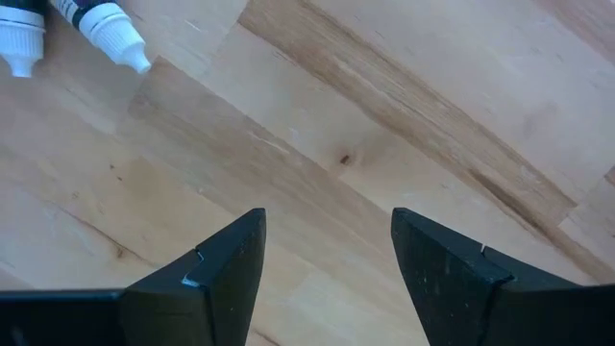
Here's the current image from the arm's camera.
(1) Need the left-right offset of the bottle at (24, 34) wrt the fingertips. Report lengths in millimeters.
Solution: 119 millimeters left
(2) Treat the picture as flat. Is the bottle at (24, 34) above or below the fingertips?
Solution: above
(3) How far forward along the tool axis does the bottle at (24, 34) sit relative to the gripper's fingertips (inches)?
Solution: 1.3 inches
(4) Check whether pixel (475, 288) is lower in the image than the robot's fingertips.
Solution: yes
